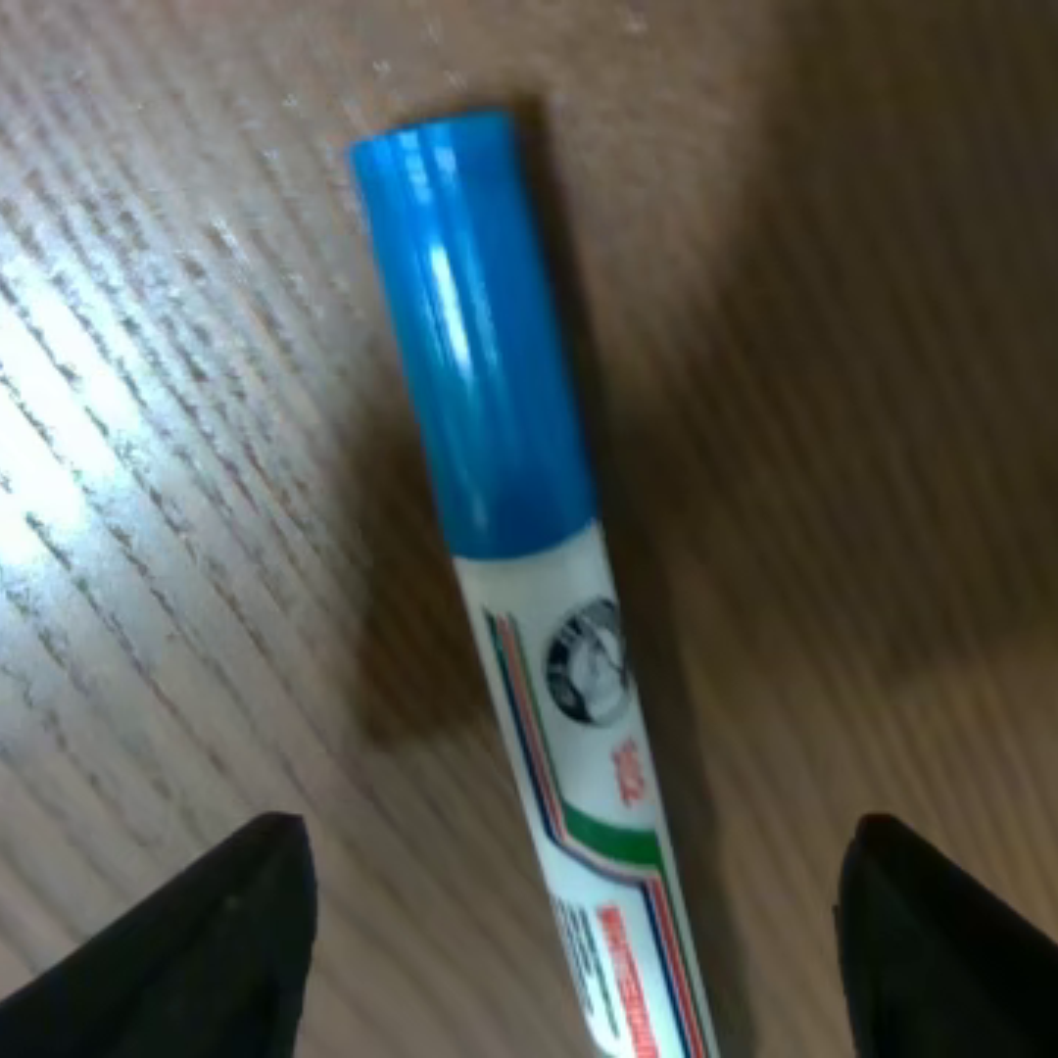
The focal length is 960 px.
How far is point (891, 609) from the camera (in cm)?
11.5
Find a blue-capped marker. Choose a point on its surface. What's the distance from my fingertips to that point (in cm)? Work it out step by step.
Where the fingertips would meet: at (558, 869), depth ≈ 9.5 cm
Blue-capped marker: at (439, 171), depth ≈ 7.9 cm
Ahead = object depth − fingertip depth = 7.9 − 9.5 = -1.6 cm
Right of the fingertips ≈ -1.0 cm
Down from the fingertips ≈ -6.4 cm
Straight-line distance = √(ahead² + right² + down²) = √((-1.6)² + (-1.0)² + (-6.4)²) = 6.7 cm
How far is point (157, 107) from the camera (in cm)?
8.6
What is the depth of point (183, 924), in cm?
7.0
